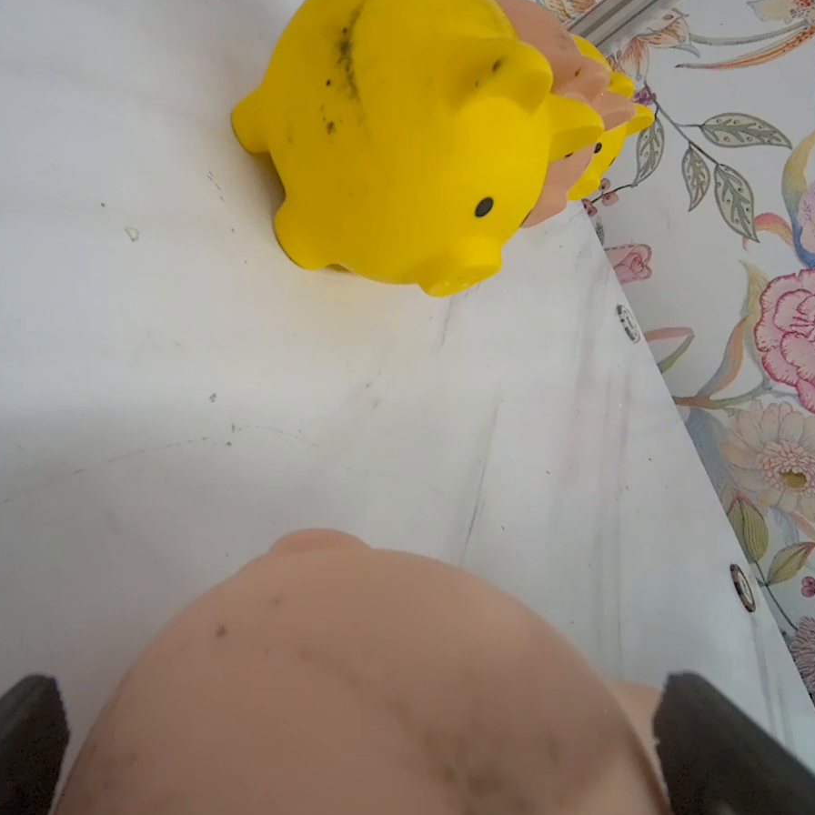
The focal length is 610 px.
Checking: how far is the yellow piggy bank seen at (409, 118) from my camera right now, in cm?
18.9 centimetres
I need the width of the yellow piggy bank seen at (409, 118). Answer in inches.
4.1 inches
